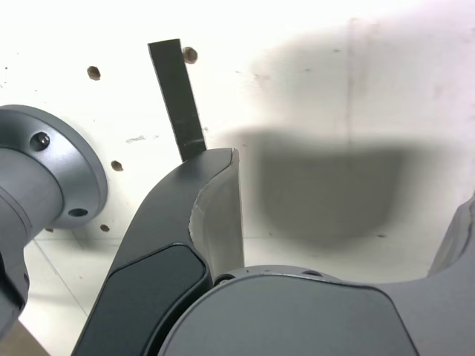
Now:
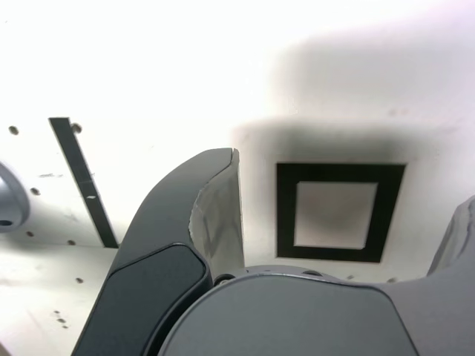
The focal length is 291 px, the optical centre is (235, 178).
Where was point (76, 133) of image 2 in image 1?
[188, 65]
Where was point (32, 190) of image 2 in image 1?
[113, 163]
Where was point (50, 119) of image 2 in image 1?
[149, 46]
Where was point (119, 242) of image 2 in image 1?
hidden
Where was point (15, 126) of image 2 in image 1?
[95, 66]
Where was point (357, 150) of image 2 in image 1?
out of view
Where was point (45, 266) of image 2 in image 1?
hidden
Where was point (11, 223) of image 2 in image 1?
[86, 213]
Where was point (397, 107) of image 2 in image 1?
out of view
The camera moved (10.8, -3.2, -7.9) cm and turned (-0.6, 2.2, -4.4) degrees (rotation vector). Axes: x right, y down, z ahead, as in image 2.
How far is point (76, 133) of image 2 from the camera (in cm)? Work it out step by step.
Match in image 1: (188, 65)
Lens distortion: small
Without the rotation = (188, 65) rotated by (0.6, -2.2, 4.4) degrees = (185, 57)
Shift in x = 185 - 76 = 109 px
Pixels from centre = 185 - 235 = -50 px
Depth = (focal length · move right - pixels from centre · move ahead) / shift = (291 · 10.8 - (-50) · (-7.9)) / 109 = (3142.8 - 395) / 109 = 2747.8 / 109 = 25.2 cm
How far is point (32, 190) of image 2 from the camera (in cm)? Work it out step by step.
Match in image 1: (113, 163)
Lens distortion: small
Without the rotation = (113, 163) rotated by (0.6, -2.2, 4.4) degrees = (101, 150)
Shift in x = 101 - 32 = 69 px
Pixels from centre = 101 - 235 = -134 px
Depth = (focal length · move right - pixels from centre · move ahead) / shift = (291 · 10.8 - (-134) · (-7.9)) / 69 = (3142.8 - 1058.6) / 69 = 2084.2 / 69 = 30.2 cm
